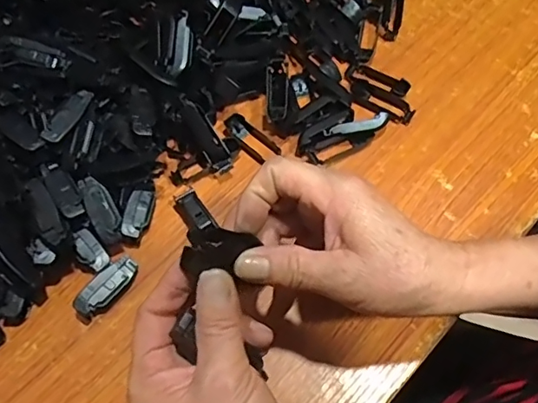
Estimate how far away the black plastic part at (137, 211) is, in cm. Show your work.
Edges: (145, 190), (129, 239)
Actual span: about 3.8 cm
Apparent span = sqrt((145 - 129)^2 + (239 - 190)^2) = 52 px
Focal length: about 510 px
Distance from the camera = focal length * actual span / apparent span = 510 * 3.8 / 52 = 37.3 cm
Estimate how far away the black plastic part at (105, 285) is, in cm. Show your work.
Edges: (77, 315), (133, 260)
Actual span: about 5.4 cm
Apparent span = sqrt((133 - 77)^2 + (315 - 260)^2) = 78 px
Distance from the camera = focal length * actual span / apparent span = 510 * 5.4 / 78 = 35.3 cm
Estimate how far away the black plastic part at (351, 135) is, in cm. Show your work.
Edges: (298, 154), (387, 112)
Actual span: about 7.8 cm
Apparent span = sqrt((387 - 298)^2 + (154 - 112)^2) = 98 px
Distance from the camera = focal length * actual span / apparent span = 510 * 7.8 / 98 = 40.6 cm
